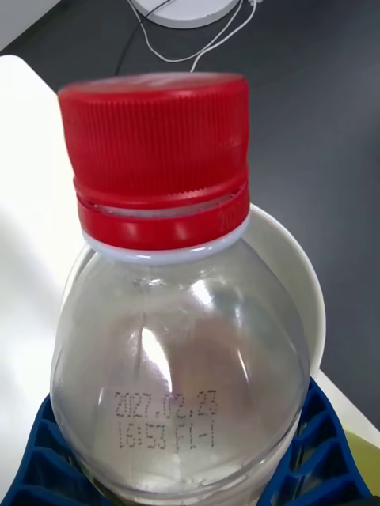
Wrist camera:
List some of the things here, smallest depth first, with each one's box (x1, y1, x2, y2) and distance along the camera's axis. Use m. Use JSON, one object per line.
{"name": "white round base", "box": [131, 0, 238, 28], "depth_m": 1.391}
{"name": "white cable", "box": [190, 0, 257, 73], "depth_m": 1.431}

